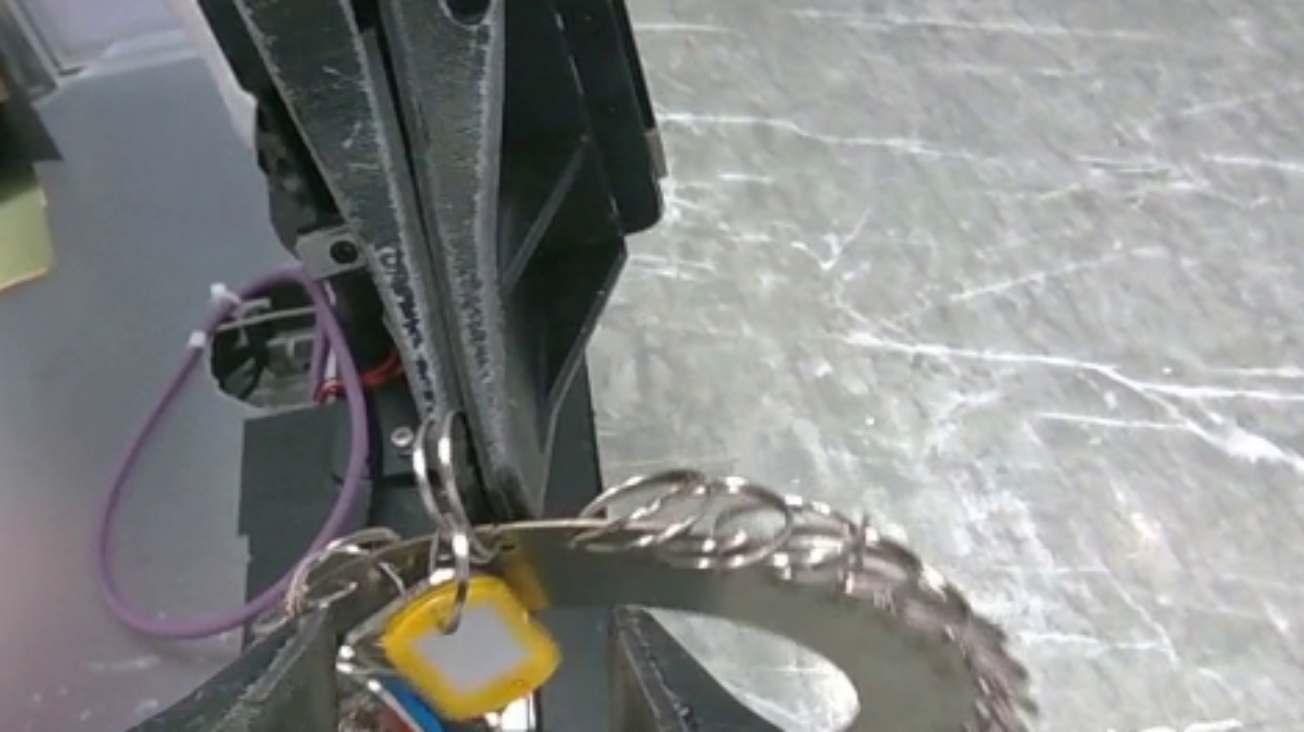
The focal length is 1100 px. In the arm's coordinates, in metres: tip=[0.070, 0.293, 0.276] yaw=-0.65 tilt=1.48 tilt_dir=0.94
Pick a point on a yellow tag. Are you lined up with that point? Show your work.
Yellow tag: pixel (475, 666)
Going straight down, the gripper lands at: (490, 686)
Error right in the image ≈ -0.002 m
Error up in the image ≈ 0.003 m
Image right, in the arm's axes = (cos(yaw), sin(yaw)) = (cos(-0.65), sin(-0.65)) = (0.796, -0.605)
Image up, in the arm's axes = (-sin(yaw), cos(yaw)) = (0.605, 0.796)
Move = error right × image right + error up × image up = -0.002 × (0.796, -0.605) + 0.003 × (0.605, 0.796) = (0.000, 0.004) m
Target = tip + move = (0.070, 0.293) + (0.000, 0.004) = (0.070, 0.297) m
Distance to move = √(0.000² + 0.004²) = 0.004 m
Lined up (within 0.02 m)? 0.004 < 0.02, so yes
